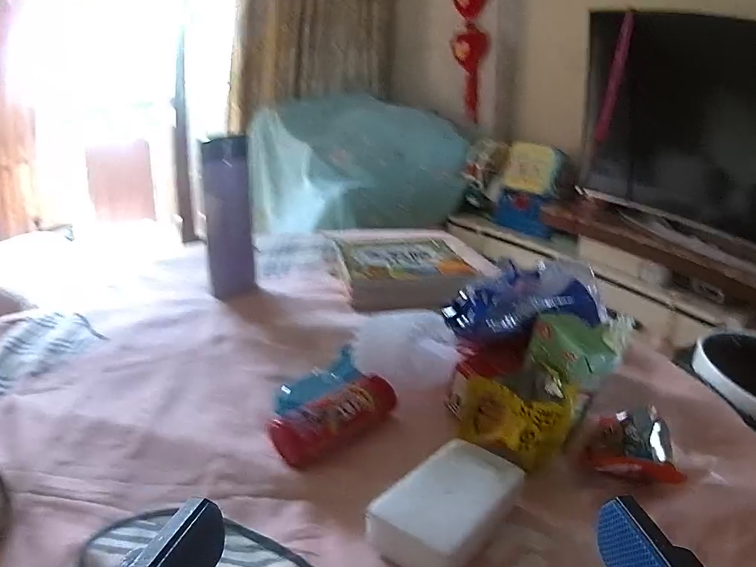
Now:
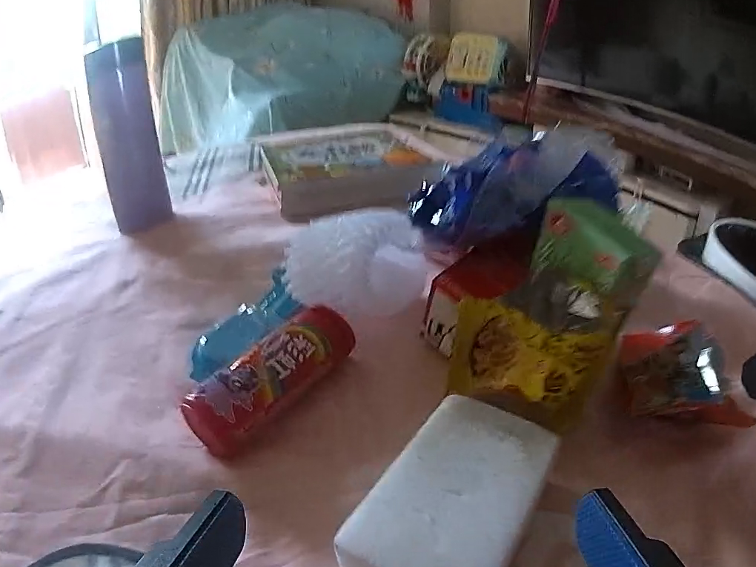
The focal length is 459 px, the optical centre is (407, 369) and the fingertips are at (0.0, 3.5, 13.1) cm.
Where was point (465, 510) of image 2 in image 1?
[453, 502]
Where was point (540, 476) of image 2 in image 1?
[507, 494]
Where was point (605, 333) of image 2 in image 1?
[562, 406]
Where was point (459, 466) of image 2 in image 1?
[454, 479]
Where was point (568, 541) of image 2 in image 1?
[526, 544]
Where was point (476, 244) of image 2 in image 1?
[489, 342]
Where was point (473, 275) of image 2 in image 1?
[483, 362]
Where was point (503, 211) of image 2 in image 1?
[508, 320]
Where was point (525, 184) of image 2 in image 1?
[525, 302]
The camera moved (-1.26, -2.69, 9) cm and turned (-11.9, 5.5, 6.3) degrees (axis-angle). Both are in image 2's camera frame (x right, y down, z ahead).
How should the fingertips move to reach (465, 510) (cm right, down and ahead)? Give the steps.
Match in image 1: (453, 502)
Lens distortion: small
With the camera's turn undone = (453, 502) rotated by (11.9, -5.5, -6.3) degrees = (416, 400)
Disparity in y = 400 - 510 = -110 px
Pixels from centre = 400 - 369 = 31 px
Depth = (focal length · move down - pixels from centre · move ahead) / disparity = (459 · (-2.69) - 31 · 9) / (-110) = (-1234.71 - 279) / (-110) = -1513.71 / (-110) = 13.8 cm
Right of the camera ≈ 1.8 cm
Down from the camera ≈ 4.4 cm
From the fingertips = (right, down, depth) - fingertips = (1.8, 4.4, 13.8) - (0.0, 3.5, 13.1) = (1.8, 0.9, 0.7) cm
Between the fingers? maybe
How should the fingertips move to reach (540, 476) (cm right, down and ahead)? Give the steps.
Match in image 1: (507, 494)
Lens distortion: small
With the camera's turn undone = (507, 494) rotated by (11.9, -5.5, -6.3) degrees = (467, 386)
Disparity in y = 386 - 476 = -90 px
Pixels from centre = 386 - 369 = 17 px
Depth = (focal length · move down - pixels from centre · move ahead) / disparity = (459 · (-2.69) - 17 · 9) / (-90) = (-1234.71 - 153) / (-90) = -1387.71 / (-90) = 15.4 cm
Right of the camera ≈ 4.7 cm
Down from the camera ≈ 3.8 cm
From the fingertips = (right, down, depth) - fingertips = (4.7, 3.8, 15.4) - (0.0, 3.5, 13.1) = (4.7, 0.3, 2.3) cm
Between the fingers? no
